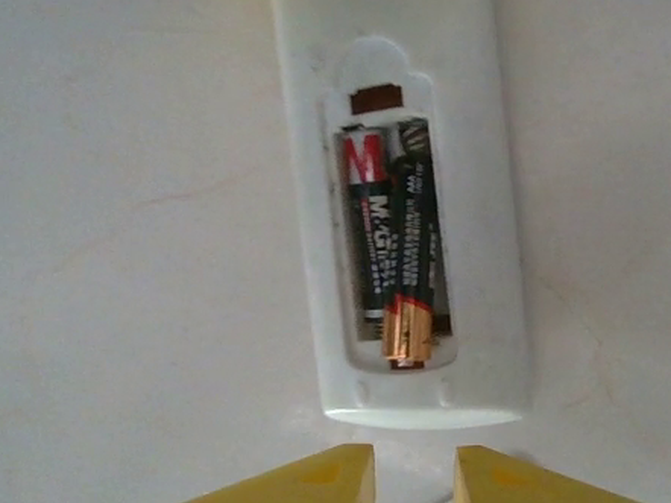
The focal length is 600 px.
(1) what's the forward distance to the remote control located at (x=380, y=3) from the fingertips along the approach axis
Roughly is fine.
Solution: 7 cm
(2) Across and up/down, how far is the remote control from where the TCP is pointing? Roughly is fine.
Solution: Left 1 cm, up 6 cm
